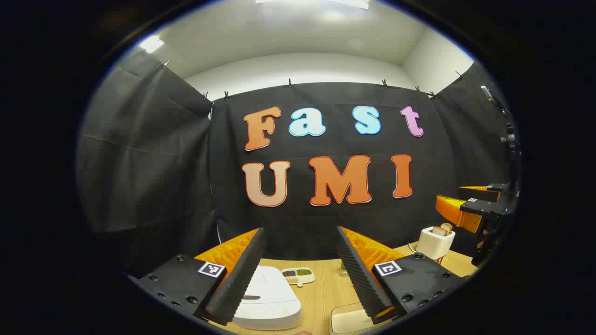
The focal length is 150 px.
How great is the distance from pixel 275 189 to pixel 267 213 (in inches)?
7.04

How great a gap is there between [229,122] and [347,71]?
1.276 m

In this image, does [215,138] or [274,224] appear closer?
[274,224]

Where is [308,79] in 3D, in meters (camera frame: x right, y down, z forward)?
(0.089, -0.944, 1.148)

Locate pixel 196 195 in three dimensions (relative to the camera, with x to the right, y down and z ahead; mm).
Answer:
(-657, 192, 788)

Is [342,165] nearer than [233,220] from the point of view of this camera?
Yes

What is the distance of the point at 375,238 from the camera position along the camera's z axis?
0.707 metres

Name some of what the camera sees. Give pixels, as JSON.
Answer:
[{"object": "pale wood-grain table", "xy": [321, 298]}, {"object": "white toaster", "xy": [435, 242]}]

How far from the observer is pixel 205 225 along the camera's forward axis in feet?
2.632

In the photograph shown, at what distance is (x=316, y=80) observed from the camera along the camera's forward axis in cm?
114.4

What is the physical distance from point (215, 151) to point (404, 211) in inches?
52.80

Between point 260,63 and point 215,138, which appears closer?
point 215,138

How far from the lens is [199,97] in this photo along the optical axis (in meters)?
0.863

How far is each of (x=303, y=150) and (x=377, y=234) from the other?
0.730 metres

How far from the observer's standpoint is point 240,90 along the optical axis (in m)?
1.130

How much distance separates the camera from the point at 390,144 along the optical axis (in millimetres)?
768

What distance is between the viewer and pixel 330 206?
795 mm

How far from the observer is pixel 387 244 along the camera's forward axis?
676 millimetres
